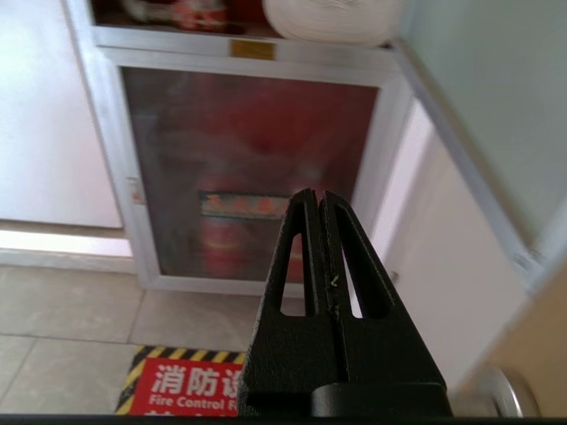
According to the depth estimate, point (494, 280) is 53.2 centimetres from the camera.
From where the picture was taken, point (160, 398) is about 116.6 centimetres away.
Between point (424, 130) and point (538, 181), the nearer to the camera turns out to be point (538, 181).
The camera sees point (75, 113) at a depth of 111.0 centimetres.
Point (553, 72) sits 33.3 centimetres from the camera.
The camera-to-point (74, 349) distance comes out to 125.9 centimetres.
